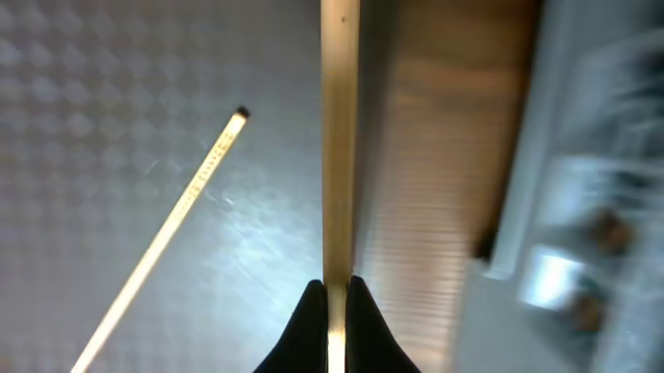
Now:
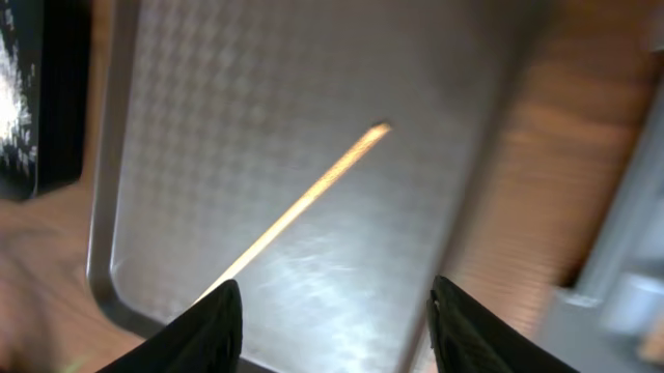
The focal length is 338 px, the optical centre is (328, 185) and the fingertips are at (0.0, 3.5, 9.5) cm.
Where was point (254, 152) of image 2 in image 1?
[94, 174]
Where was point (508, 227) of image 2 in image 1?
[411, 200]
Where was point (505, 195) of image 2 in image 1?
[399, 166]
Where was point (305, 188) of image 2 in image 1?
[170, 206]
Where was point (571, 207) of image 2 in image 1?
[471, 167]
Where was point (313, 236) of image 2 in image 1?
[195, 260]
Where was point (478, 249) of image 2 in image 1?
[380, 230]
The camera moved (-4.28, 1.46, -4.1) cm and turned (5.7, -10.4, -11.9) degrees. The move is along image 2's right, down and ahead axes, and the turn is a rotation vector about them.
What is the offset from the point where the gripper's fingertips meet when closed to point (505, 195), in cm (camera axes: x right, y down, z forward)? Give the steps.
Same point in image 1: (399, 166)
Lens distortion: small
With the camera's turn undone = (399, 166) rotated by (-5.7, 10.4, 11.9) degrees = (465, 222)
Parallax in x = 465 − 505 = -40 px
Pixels from centre = 465 − 328 = 137 px
Depth = (focal length × move right − pixels from centre × move ahead) / parallax = (338 × (-4.28) − 137 × (-4.1)) / (-40) = (-1446.64 − (-561.7)) / (-40) = -884.94 / (-40) = 22.1 cm
Right of the camera = (x − centre x) × depth / focal length = (505 − 328) × 22.1 / 338 = 11.6 cm
Down from the camera = (y − centre y) × depth / focal length = (195 − 185) × 22.1 / 338 = 0.7 cm
Offset = (right, down, depth) − fingertips = (11.6, 0.7, 22.1) − (0.0, 3.5, 9.5) = (11.6, -2.8, 12.6) cm
Is that point where the fingertips would close? no
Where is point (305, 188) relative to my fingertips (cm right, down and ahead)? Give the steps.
Same point in image 1: (170, 206)
Lens distortion: small
With the camera's turn undone = (170, 206) rotated by (-5.7, 10.4, 11.9) degrees = (234, 212)
Parallax in x = 234 − 305 = -71 px
Pixels from centre = 234 − 328 = -94 px
Depth = (focal length × move right − pixels from centre × move ahead) / parallax = (338 × (-4.28) − (-94) × (-4.1)) / (-71) = (-1446.64 − 385.4) / (-71) = -1832.04 / (-71) = 25.8 cm
Right of the camera = (x − centre x) × depth / focal length = (305 − 328) × 25.8 / 338 = -1.8 cm
Down from the camera = (y − centre y) × depth / focal length = (188 − 185) × 25.8 / 338 = 0.2 cm
Offset = (right, down, depth) − fingertips = (-1.8, 0.2, 25.8) − (0.0, 3.5, 9.5) = (-1.8, -3.3, 16.3) cm
Is that point where the fingertips would close? no
